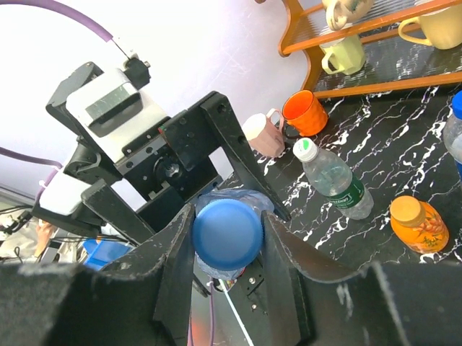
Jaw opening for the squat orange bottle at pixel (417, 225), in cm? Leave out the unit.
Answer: 6.4
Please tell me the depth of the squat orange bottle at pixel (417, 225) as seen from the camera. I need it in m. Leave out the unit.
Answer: 0.381
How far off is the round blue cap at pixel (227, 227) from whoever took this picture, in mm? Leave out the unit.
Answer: 123
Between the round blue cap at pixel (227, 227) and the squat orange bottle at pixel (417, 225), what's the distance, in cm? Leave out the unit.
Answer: 36.4
